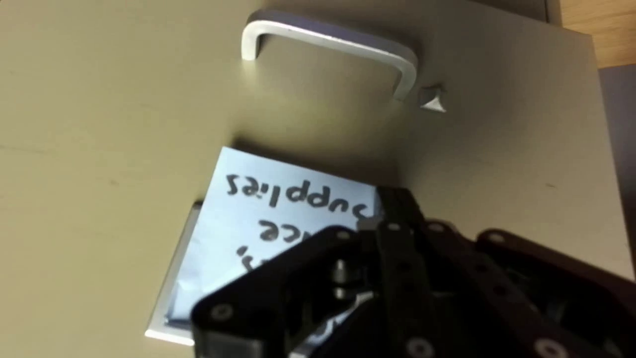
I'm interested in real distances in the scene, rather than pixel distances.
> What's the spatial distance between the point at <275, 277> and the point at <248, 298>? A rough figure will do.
11 millimetres
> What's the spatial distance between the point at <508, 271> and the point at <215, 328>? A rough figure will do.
88 millimetres
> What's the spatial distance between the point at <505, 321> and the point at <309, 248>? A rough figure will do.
59 millimetres
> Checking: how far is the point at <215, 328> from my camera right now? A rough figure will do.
84 millimetres
